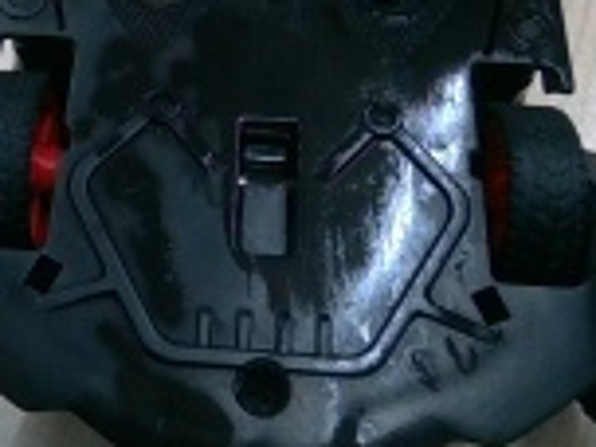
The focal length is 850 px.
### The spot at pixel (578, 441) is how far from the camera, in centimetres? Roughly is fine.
I'd say 11 cm.

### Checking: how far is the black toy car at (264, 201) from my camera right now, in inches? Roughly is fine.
3 in from the camera.

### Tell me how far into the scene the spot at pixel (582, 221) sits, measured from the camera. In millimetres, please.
Its depth is about 84 mm.

